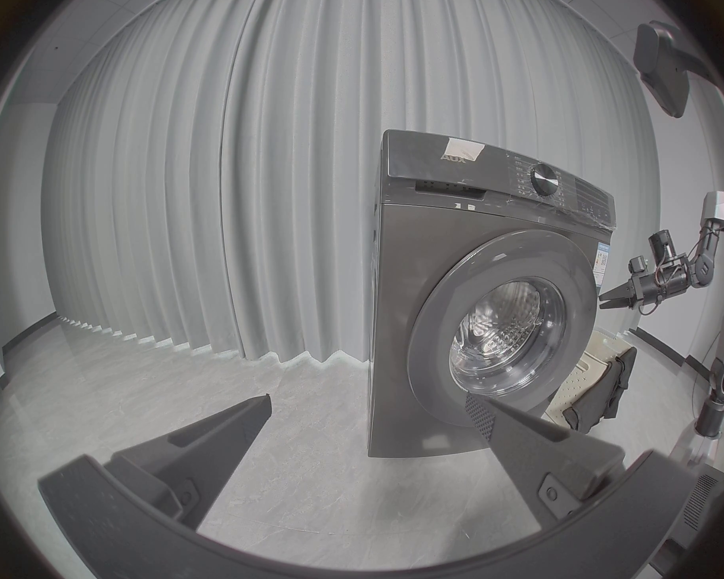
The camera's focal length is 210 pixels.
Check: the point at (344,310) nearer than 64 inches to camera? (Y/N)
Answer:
Y.
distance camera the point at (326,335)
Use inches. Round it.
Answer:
Approximately 39 inches.
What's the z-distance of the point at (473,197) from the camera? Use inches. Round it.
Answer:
Approximately 12 inches.
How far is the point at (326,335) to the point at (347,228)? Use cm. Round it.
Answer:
Approximately 51 centimetres.
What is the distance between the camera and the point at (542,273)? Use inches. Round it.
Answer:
Approximately 12 inches.
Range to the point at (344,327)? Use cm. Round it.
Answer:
Approximately 98 centimetres.
